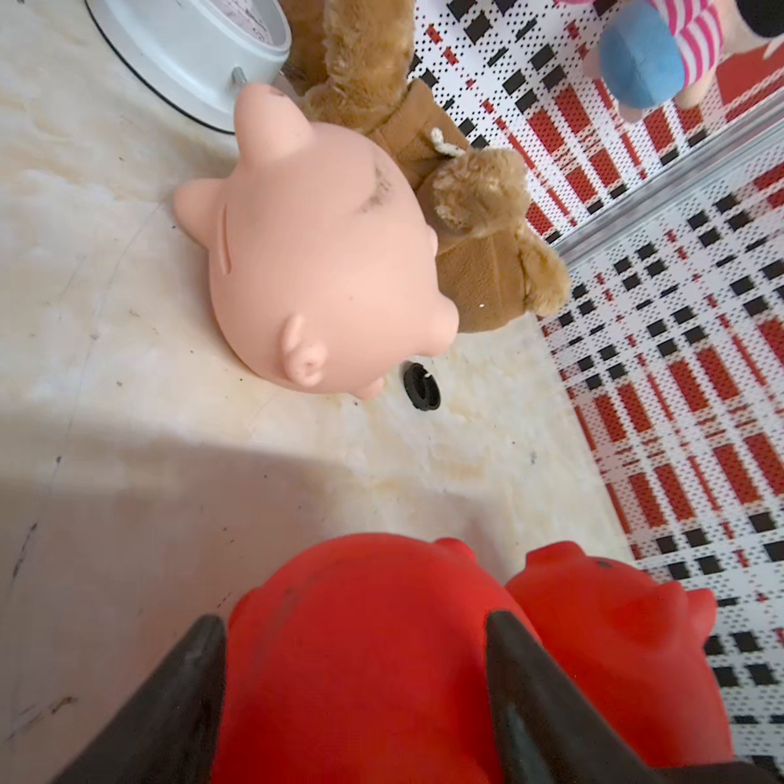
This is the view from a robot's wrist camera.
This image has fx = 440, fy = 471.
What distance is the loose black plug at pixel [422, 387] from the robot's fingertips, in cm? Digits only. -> 24.5
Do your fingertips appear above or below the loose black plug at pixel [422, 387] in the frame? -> below
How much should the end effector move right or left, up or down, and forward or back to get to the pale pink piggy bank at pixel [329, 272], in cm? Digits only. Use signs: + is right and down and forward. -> (-0.8, -5.0, 10.0)
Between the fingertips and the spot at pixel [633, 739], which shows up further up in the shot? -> the fingertips
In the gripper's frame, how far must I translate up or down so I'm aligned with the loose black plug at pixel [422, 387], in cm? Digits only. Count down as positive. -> 6.0
